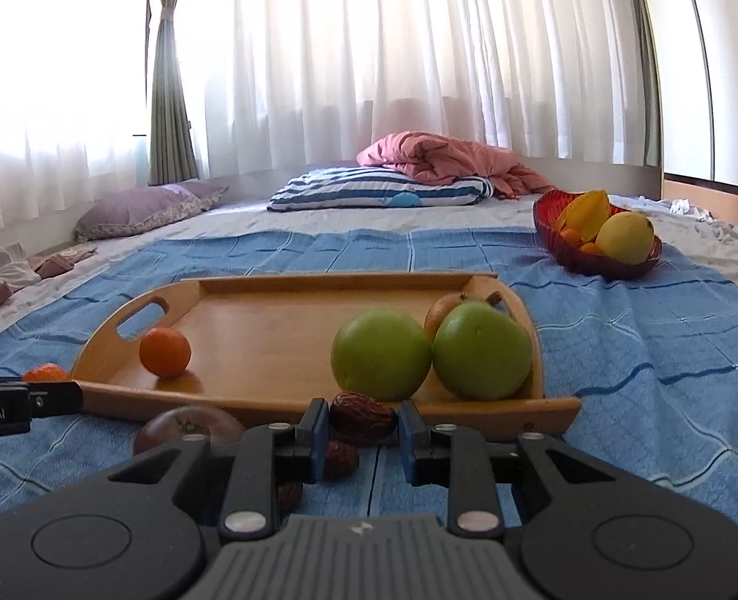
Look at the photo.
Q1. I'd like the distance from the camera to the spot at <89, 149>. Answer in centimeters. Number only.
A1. 121.9

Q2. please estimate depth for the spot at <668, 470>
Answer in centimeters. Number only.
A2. 15.1

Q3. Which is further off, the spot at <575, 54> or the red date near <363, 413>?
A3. spot at <575, 54>

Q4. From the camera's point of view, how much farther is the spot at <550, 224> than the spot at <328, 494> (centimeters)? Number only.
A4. 40.3

